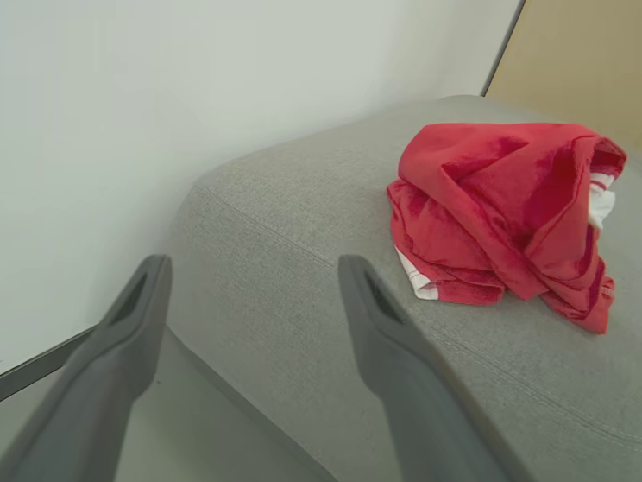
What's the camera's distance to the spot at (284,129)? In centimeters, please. 73.3 centimeters.
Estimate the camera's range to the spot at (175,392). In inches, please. 23.3 inches.
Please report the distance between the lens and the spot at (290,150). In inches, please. 21.7 inches.
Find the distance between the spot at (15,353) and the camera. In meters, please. 0.500 meters.
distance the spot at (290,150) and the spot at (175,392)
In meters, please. 0.376 meters.
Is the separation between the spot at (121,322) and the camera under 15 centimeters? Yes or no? Yes.
